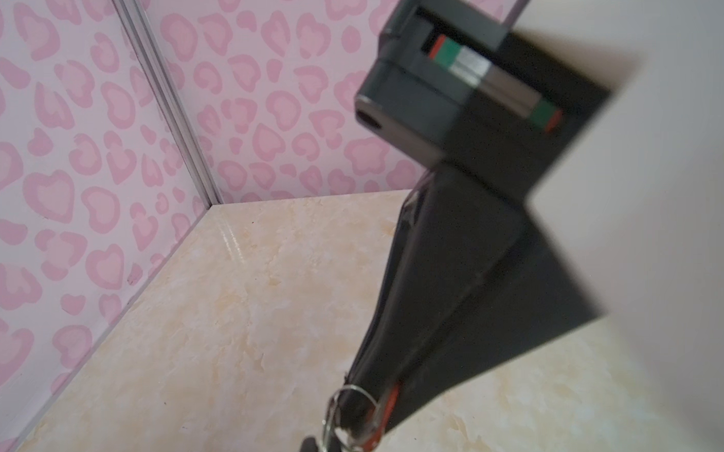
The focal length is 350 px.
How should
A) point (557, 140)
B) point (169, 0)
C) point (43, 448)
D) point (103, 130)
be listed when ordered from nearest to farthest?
point (557, 140) < point (43, 448) < point (103, 130) < point (169, 0)

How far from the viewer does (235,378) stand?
15.19 inches

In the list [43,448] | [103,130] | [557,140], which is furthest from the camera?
[103,130]

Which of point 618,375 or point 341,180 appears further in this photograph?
point 341,180

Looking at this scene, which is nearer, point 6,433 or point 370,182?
point 6,433

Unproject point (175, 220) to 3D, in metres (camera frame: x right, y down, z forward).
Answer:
(-0.392, -0.011, 0.683)

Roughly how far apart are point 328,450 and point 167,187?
0.719 meters

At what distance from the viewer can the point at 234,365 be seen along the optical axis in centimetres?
40.1

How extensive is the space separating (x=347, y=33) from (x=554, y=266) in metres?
0.618

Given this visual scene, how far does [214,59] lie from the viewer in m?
0.647

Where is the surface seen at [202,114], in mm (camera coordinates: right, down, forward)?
(-336, -216, 705)

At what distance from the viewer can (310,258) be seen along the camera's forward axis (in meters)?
0.552

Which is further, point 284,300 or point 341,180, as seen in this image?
point 341,180

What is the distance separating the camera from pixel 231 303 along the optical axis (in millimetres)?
492

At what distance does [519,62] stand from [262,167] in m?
0.730

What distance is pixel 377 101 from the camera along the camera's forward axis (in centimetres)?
8.3

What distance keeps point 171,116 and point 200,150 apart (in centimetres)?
8.6

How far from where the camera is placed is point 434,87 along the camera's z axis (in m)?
0.082

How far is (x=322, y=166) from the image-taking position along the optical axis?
0.744 metres

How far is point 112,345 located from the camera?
1.486 feet

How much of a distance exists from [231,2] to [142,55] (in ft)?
0.634

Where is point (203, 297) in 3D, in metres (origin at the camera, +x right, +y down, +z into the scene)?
(-0.251, 0.105, 0.511)

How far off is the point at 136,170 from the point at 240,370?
0.426 m
